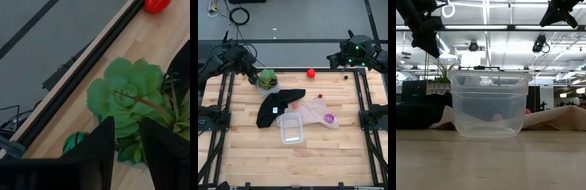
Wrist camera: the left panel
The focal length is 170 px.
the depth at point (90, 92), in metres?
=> 0.207m
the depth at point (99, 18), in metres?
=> 1.462m
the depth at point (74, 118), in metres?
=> 0.356m
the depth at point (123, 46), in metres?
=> 0.397m
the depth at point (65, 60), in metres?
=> 1.364m
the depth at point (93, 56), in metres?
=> 0.387m
